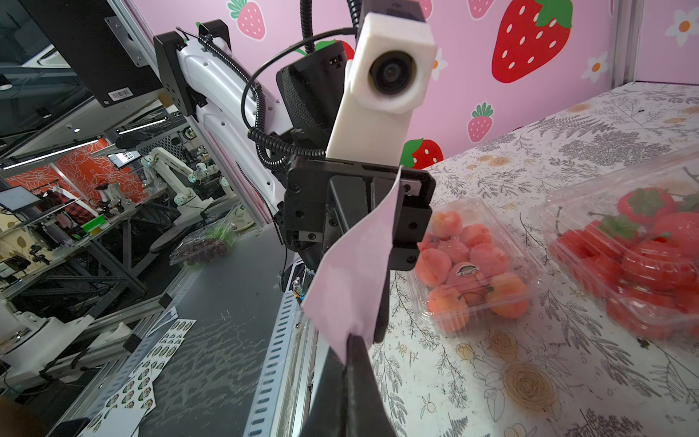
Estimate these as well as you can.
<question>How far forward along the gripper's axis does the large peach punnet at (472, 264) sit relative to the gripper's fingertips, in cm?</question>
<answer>Roughly 17.9 cm.</answer>
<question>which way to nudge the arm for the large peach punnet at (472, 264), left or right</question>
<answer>I'd say right.</answer>
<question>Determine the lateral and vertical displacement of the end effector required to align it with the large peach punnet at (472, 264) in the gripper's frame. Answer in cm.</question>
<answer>Move the gripper 15.2 cm to the right and 9.6 cm down.</answer>
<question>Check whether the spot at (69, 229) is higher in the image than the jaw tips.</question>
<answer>Yes.</answer>
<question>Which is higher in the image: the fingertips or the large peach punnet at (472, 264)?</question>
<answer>The large peach punnet at (472, 264) is higher in the image.</answer>
